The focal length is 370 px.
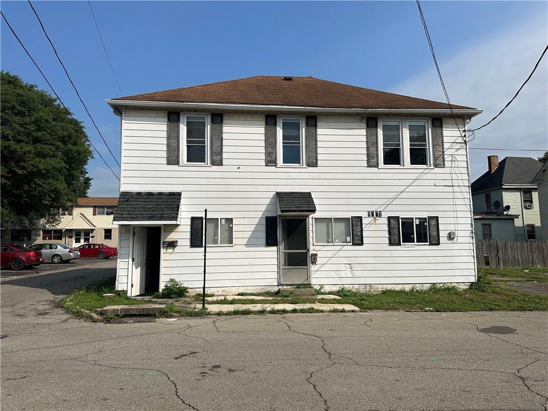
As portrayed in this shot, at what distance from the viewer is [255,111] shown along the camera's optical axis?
40.9ft

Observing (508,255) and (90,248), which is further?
(90,248)

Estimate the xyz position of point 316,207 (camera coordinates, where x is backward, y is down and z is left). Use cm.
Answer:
(-1247, 6, -143)

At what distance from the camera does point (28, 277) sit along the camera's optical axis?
17.3 m

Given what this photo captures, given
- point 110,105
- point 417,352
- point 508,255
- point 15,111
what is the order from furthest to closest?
point 15,111
point 508,255
point 110,105
point 417,352

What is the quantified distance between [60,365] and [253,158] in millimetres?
8403

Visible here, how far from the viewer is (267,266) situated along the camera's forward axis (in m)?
12.1

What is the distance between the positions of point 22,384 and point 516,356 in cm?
709

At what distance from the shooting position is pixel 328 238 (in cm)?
1251

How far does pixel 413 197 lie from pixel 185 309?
8.38m

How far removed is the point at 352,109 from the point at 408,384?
381 inches

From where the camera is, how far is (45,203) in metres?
28.2

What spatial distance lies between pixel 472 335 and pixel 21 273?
2107 centimetres

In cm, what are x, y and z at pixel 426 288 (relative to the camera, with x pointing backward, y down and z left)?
(-1259, 282, -516)

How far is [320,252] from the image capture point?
12352 millimetres

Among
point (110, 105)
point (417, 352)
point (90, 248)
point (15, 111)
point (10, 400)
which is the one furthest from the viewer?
point (90, 248)

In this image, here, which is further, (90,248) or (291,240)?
(90,248)

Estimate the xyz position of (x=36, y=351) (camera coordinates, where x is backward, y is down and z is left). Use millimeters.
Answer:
(-6199, 2442, 3969)

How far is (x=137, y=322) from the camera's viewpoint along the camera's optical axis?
8.75 metres

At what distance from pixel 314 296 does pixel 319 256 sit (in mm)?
1483

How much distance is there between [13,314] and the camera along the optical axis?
31.1 ft

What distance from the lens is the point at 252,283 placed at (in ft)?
39.3

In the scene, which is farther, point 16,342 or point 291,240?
point 291,240
